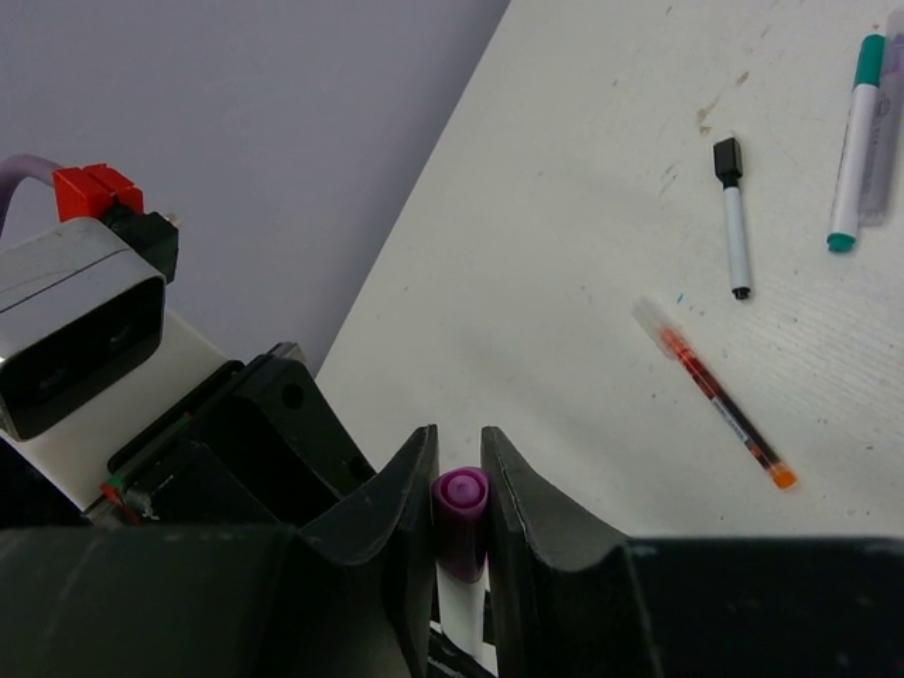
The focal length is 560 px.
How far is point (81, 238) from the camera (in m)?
0.12
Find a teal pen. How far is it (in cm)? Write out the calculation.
Position in the image: (855, 141)
Edges: (839, 252), (874, 34)
Span in pixels = √((874 - 839)² + (252 - 34)²) = 221 px
Real span ≈ 12.3 cm
Depth = focal length · real span / span in pixels = 560 · 12.3 / 221 = 31.2 cm
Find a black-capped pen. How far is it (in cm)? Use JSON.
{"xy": [732, 212], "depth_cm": 33.5}
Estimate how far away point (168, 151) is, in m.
0.52
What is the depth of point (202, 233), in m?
0.57
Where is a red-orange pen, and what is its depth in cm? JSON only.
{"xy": [714, 396], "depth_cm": 31.6}
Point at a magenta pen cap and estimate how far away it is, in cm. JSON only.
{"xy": [461, 497], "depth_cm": 11.3}
